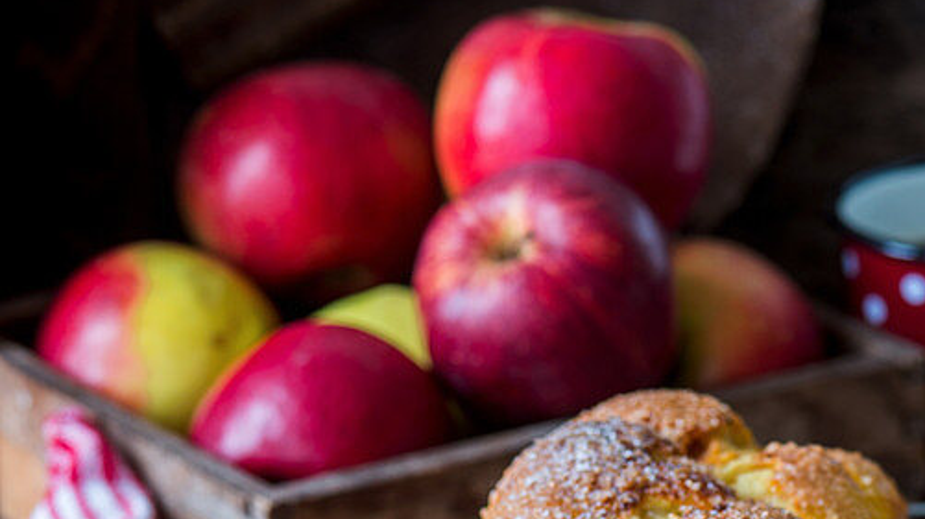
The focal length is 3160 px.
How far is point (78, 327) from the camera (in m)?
1.014
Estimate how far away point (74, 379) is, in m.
1.012
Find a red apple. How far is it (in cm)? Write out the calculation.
Position in the image: (578, 104)
Edge pixels: (438, 89), (709, 122)
Size in pixels = √((709 - 438)² + (122 - 89)²) = 273 px
Physical size ≈ 9.0 cm
Depth = focal length · physical size / size in pixels = 3160 · 9.0 / 273 = 104.2 cm
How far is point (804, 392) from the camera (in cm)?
100.7
